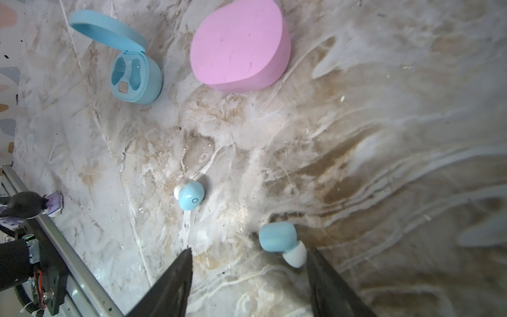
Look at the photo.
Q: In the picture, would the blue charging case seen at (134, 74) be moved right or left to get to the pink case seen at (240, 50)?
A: Right.
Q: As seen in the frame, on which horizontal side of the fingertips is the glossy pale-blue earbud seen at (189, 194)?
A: Left.
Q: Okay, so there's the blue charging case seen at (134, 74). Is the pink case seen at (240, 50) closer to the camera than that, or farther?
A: Closer.
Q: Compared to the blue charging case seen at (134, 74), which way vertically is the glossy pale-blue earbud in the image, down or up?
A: Down.
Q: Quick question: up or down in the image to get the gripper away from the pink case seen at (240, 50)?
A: Down.
